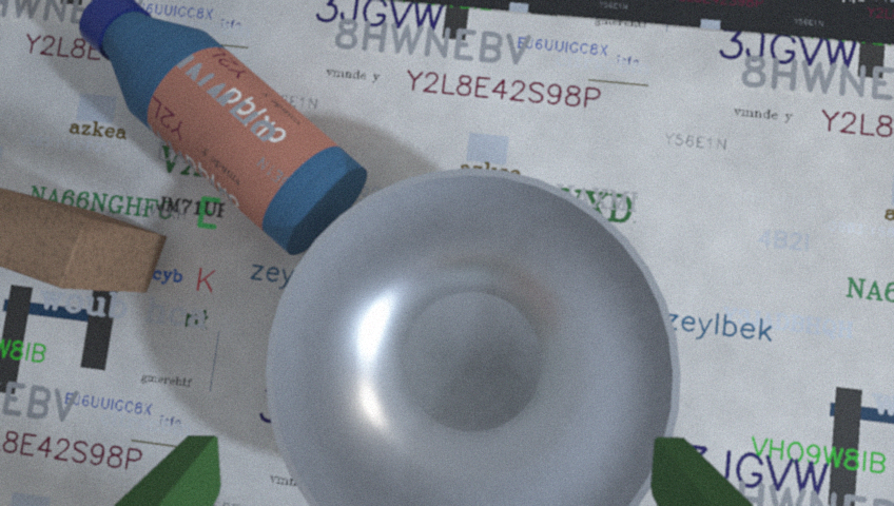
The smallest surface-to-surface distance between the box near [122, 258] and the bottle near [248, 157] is 37 mm.
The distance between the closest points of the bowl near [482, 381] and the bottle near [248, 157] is 14 mm.
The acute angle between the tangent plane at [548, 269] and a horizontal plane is 45°.
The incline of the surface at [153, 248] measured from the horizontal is 90°.
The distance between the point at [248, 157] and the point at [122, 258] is 79 mm.
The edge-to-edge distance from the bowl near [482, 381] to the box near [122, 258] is 82 mm.
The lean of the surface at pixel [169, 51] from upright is 72°.
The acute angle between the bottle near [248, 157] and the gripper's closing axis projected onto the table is 41°.
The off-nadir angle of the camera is 6°.
